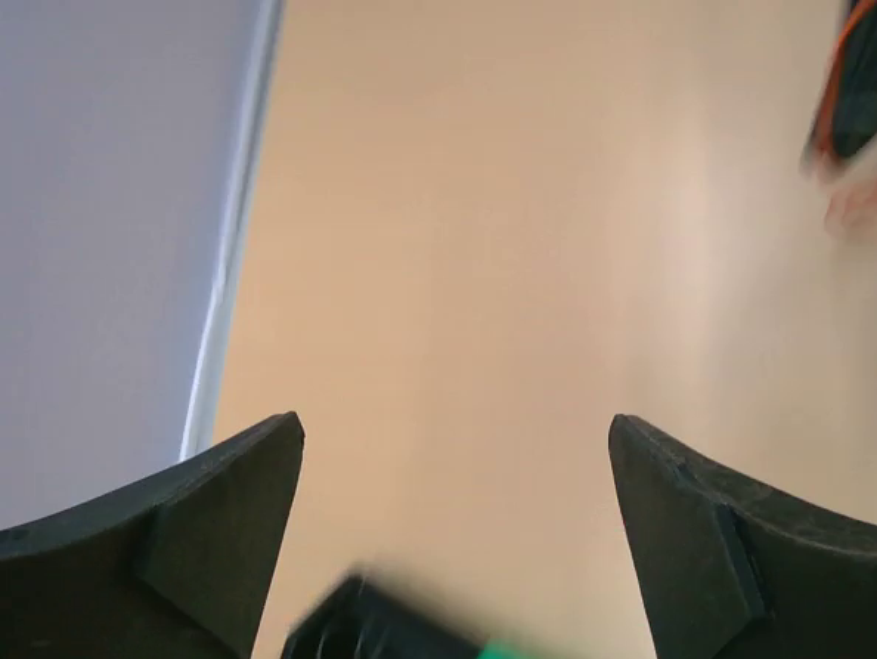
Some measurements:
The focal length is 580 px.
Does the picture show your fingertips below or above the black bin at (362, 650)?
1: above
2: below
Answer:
1: above
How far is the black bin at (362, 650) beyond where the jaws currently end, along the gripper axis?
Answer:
1.7 centimeters
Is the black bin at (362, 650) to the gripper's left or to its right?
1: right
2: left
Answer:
2: left
